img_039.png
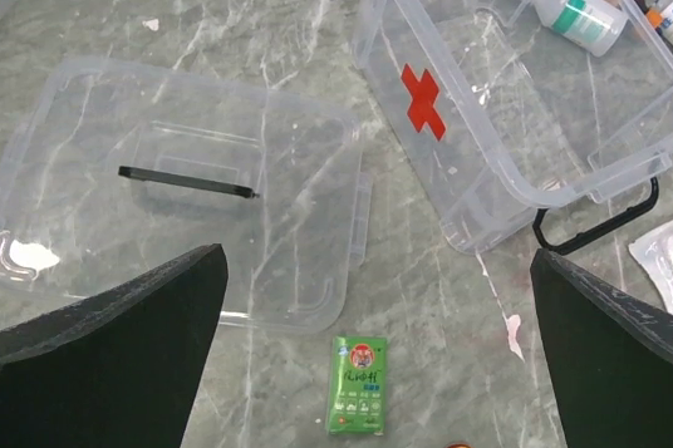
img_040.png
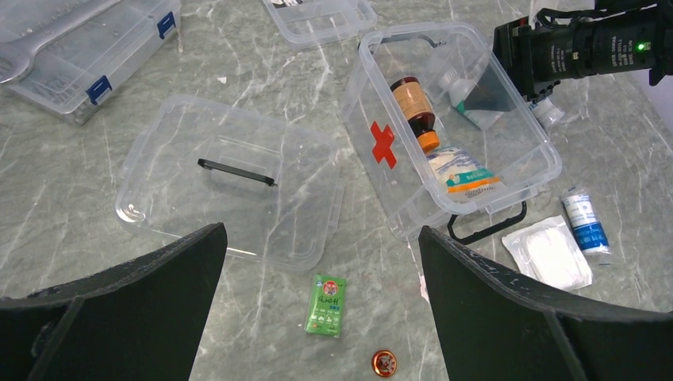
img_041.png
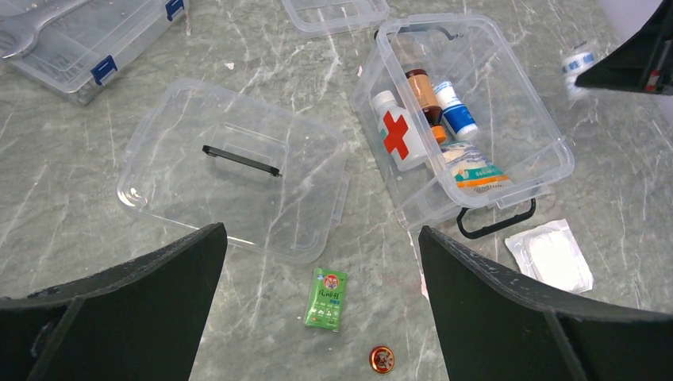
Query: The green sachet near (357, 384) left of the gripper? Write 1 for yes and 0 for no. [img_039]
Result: 1
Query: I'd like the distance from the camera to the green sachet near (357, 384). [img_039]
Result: Somewhere near 0.338 meters.
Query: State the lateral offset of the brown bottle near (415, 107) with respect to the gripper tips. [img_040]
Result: About 0.108 meters to the right, I think.
